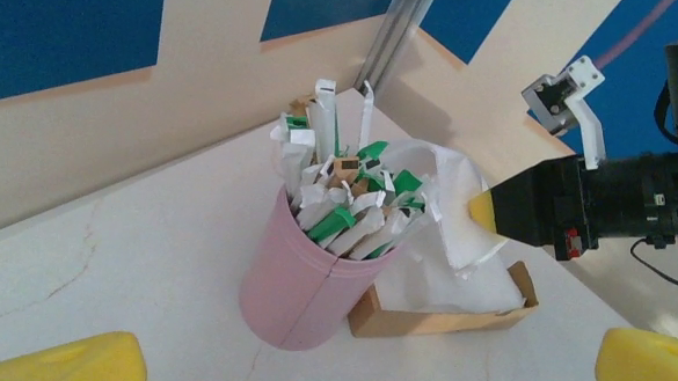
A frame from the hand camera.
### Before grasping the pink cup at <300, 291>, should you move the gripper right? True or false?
False.

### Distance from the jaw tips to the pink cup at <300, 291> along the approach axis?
8.2 in.

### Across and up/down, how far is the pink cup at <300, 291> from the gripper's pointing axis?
Left 2.0 in; down 6.0 in.

